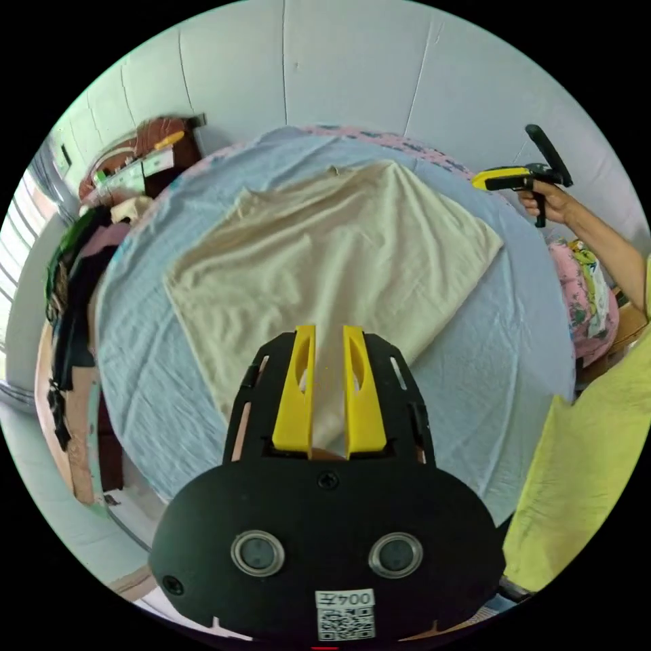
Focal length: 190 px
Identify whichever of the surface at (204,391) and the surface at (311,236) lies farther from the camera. the surface at (311,236)
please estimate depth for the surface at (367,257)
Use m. about 0.323m
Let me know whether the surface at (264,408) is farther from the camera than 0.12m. no
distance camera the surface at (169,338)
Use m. about 0.270m
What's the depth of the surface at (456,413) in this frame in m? about 0.243m
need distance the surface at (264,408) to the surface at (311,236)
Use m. about 0.336m
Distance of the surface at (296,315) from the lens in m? about 0.277m
